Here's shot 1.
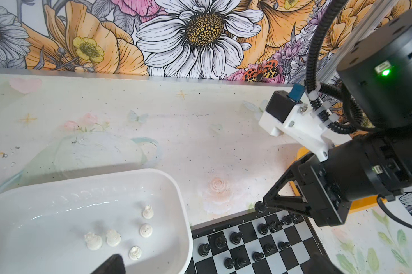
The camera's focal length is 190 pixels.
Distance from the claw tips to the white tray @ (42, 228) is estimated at 32.0 cm.
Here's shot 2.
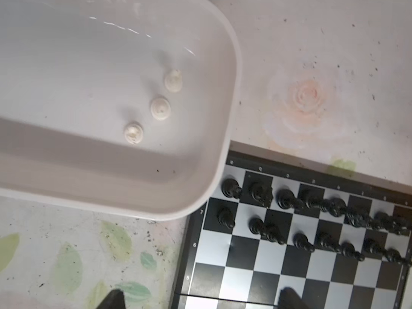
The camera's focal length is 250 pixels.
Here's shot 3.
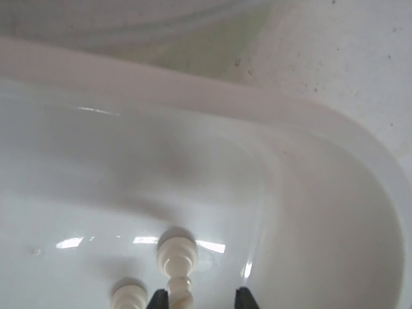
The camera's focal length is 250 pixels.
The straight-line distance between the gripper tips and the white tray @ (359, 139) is 7.6 cm.
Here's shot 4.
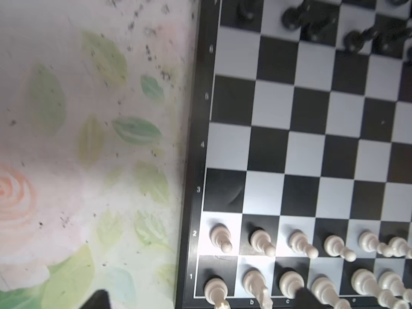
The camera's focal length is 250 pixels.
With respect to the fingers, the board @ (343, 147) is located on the right.
